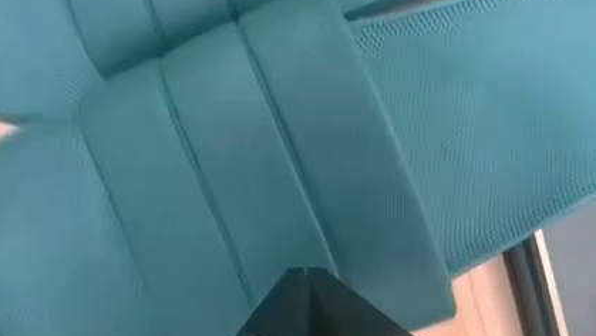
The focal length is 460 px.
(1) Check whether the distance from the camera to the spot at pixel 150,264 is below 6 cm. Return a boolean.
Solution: False
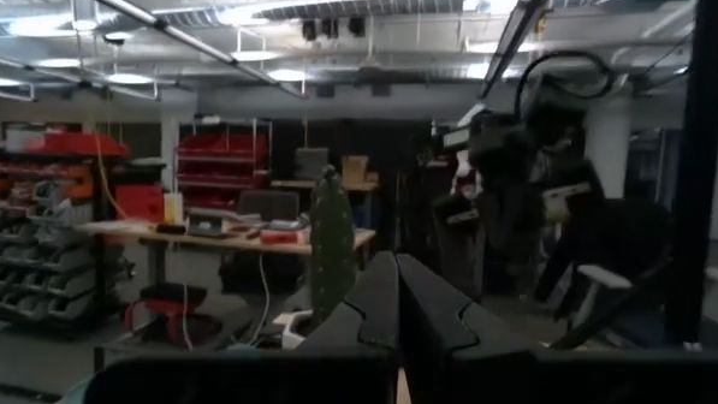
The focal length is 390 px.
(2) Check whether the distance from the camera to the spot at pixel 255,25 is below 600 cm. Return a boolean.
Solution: True
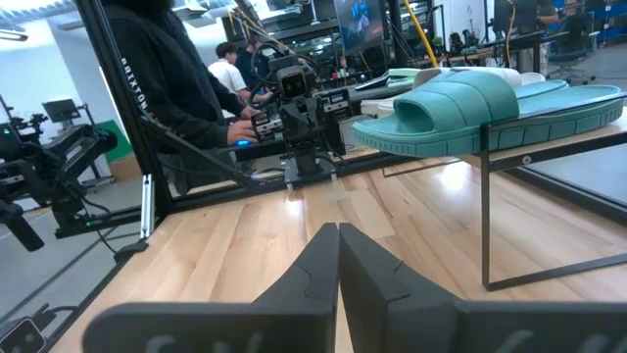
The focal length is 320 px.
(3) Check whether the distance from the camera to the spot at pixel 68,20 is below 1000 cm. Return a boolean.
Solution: True
